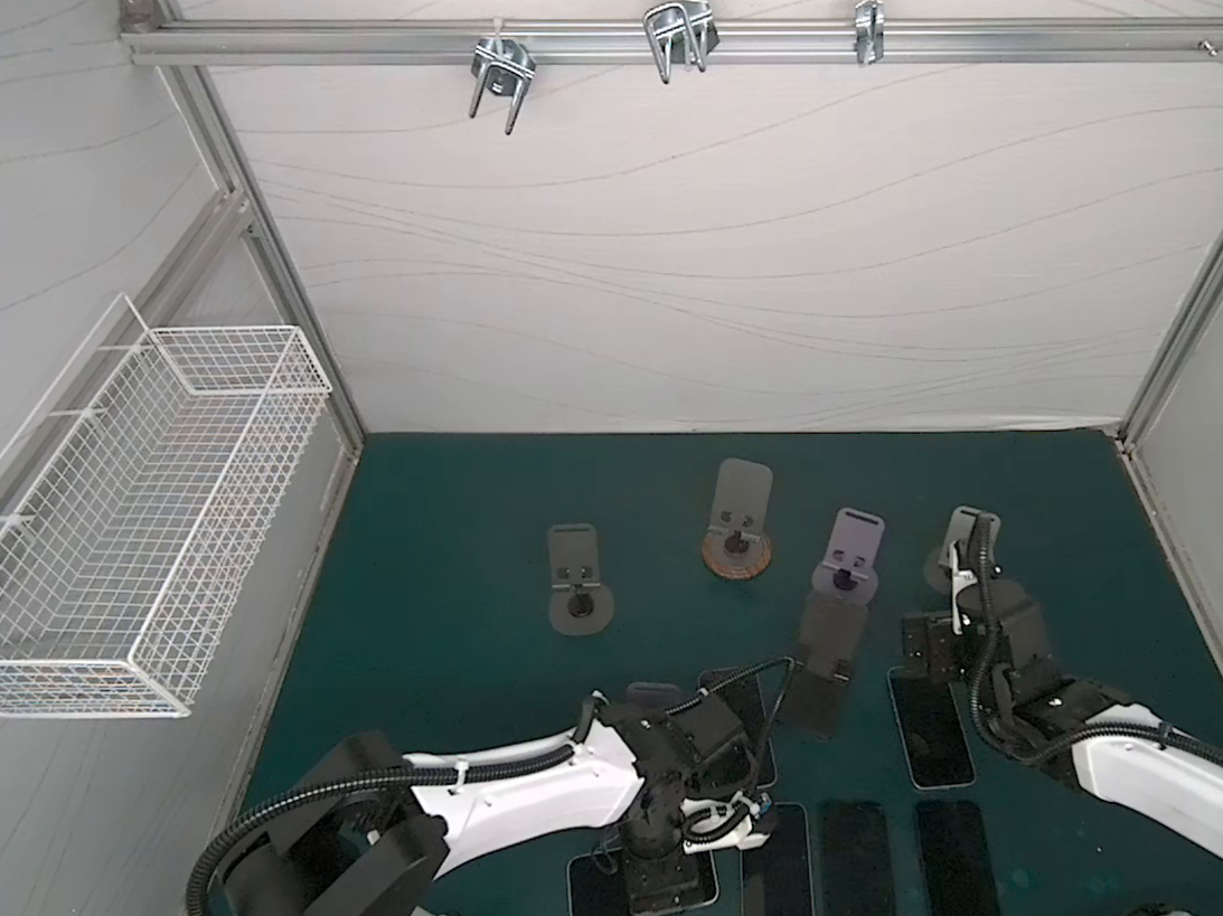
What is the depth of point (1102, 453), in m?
1.258
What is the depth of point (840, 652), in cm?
91.3
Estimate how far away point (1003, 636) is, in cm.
66.8
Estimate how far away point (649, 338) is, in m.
1.151
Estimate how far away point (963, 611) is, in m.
0.691
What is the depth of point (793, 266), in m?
1.064
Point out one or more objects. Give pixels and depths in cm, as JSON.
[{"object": "grey round stand", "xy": [580, 606], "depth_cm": 105.9}]
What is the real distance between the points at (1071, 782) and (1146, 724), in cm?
8.0
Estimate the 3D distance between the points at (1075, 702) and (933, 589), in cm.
43.0
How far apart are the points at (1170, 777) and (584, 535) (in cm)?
65.2
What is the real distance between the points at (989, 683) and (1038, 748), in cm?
6.7
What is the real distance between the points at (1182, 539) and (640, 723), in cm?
91.3
